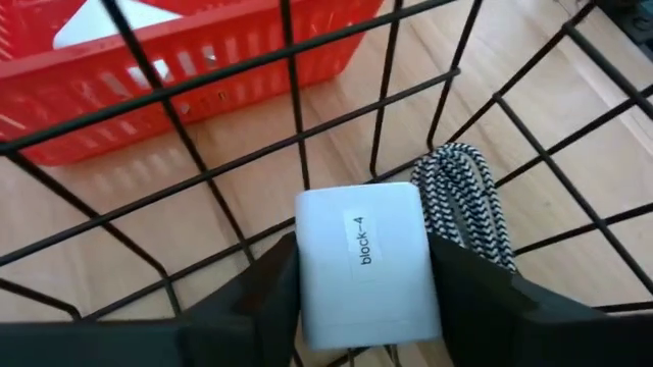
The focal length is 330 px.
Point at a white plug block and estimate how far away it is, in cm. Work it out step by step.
Position in the image: (368, 284)
Endpoints: (359, 186), (373, 344)
Size in the image = sqrt((373 - 359)**2 + (344 - 186)**2) = 159 px
Real size ~ 4.2 cm
Depth = focal length * real size / size in the image = 330 * 4.2 / 159 = 8.7 cm
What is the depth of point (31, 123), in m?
0.090
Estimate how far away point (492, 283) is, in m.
0.070
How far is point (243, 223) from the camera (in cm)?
12.2
